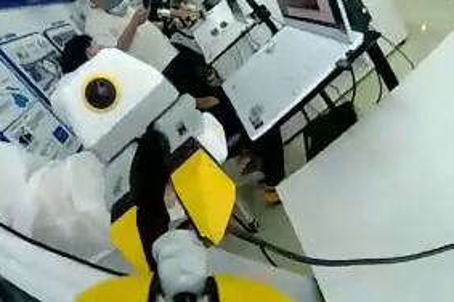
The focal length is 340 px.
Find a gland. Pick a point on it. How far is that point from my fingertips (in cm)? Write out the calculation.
Where the fingertips would meet: at (197, 279), depth: about 12.5 cm
Gland: at (180, 259), depth: about 11.9 cm
Forward = object depth - fingertip depth = 11.9 - 12.5 = -0.6 cm
Right of the fingertips: about -0.7 cm
Down from the fingertips: about -1.2 cm
Straight-line distance = sqrt(forward^2 + right^2 + down^2) = sqrt((-0.6)^2 + (-0.7)^2 + (-1.2)^2) = 1.5 cm
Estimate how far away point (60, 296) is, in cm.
26.5
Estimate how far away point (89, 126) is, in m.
0.235
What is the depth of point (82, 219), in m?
0.331
